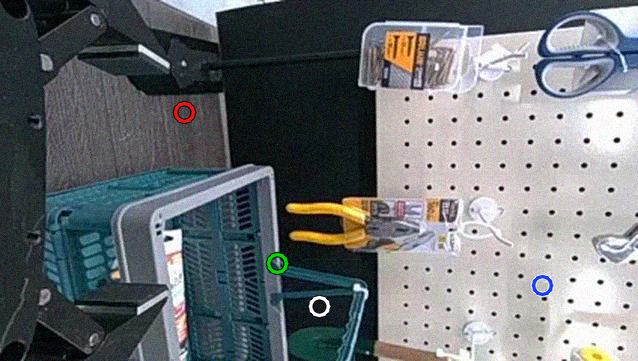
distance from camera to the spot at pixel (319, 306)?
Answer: around 21.3 in
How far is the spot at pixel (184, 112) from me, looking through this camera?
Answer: around 18.5 in
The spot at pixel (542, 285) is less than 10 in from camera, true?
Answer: no
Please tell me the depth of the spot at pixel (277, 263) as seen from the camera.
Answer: around 16.0 in
